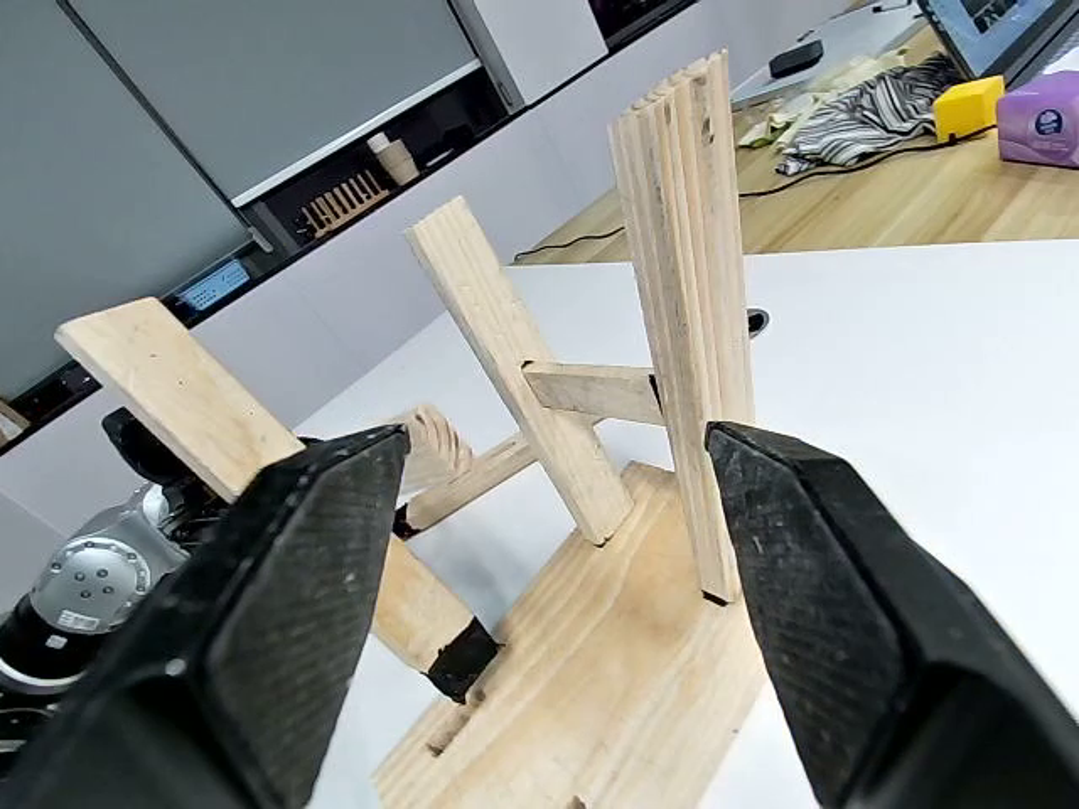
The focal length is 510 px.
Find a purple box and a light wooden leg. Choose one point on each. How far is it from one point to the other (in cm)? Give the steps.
Purple box: pixel (1036, 113), depth ~ 42.8 cm
Light wooden leg: pixel (671, 144), depth ~ 13.7 cm
Gap across the image ~ 43.1 cm
Depth gap = 42.8 - 13.7 = 29.1 cm
Straight-line distance = sqrt(gap across the image**2 + depth gap**2) = sqrt(43.1**2 + 29.1**2) = 52.0 cm
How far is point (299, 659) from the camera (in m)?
0.065
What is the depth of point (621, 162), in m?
0.147
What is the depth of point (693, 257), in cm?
15.3
